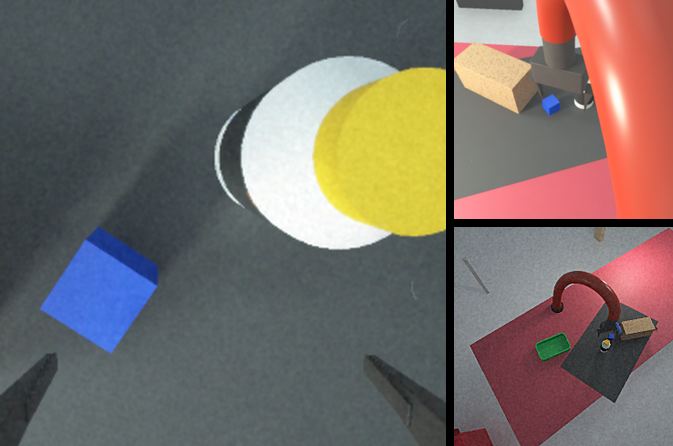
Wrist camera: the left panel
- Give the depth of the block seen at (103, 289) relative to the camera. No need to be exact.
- 16 cm.
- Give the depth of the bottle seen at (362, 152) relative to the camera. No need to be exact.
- 8 cm.
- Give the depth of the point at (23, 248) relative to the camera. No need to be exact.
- 18 cm.
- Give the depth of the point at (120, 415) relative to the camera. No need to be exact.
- 20 cm.
